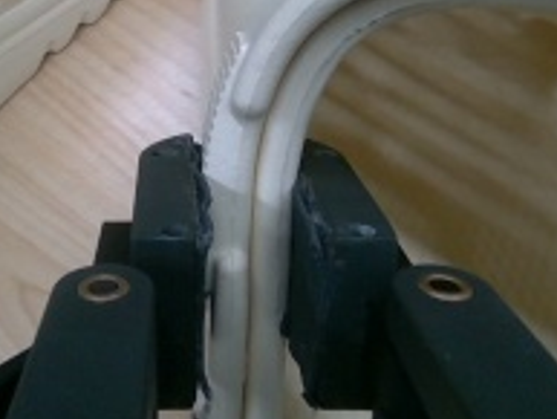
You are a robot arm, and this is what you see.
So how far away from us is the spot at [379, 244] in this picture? 3.1 inches
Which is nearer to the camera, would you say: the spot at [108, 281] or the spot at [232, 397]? the spot at [108, 281]
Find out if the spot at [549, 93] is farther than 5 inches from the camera yes
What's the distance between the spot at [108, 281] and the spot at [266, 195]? 1.2 inches
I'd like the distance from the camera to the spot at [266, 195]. 3.7 inches
